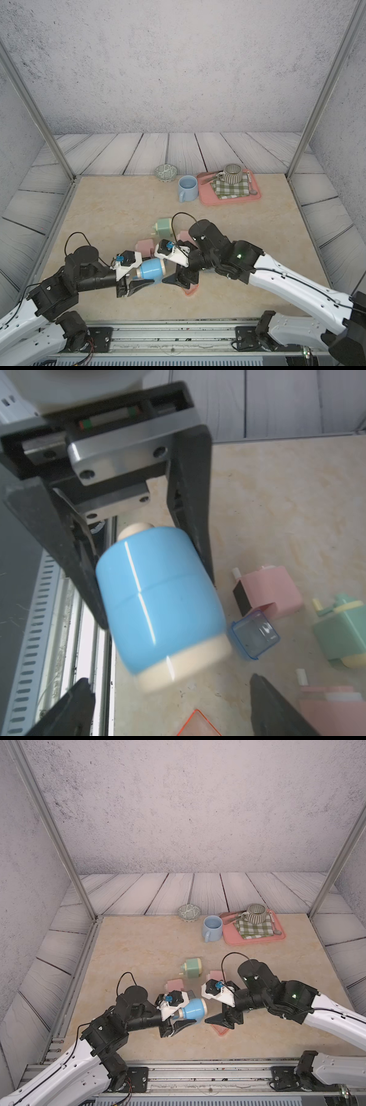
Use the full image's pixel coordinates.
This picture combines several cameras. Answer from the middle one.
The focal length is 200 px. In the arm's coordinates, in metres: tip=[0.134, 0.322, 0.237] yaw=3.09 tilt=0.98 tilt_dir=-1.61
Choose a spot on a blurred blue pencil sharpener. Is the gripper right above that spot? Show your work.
Blurred blue pencil sharpener: at (156, 598)
Spot straight below the gripper: (174, 682)
Offset right in the image ≈ -0.009 m
Offset up in the image ≈ 0.031 m
Image right, in the arm's axes = (cos(yaw), sin(yaw)) = (cos(3.09), sin(3.09)) = (-0.999, 0.052)
Image up, in the arm's axes = (-sin(yaw), cos(yaw)) = (-0.052, -0.999)
Move = offset right × image right + offset up × image up = -0.009 × (-0.999, 0.052) + 0.031 × (-0.052, -0.999) = (0.007, -0.031) m
Goal = tip + move = (0.134, 0.322) + (0.007, -0.031) = (0.141, 0.291) m
Length of the move = √(0.007² + (-0.031)²) = 0.032 m
Lined up (within 0.02 m)? 0.032 ≥ 0.02, so no
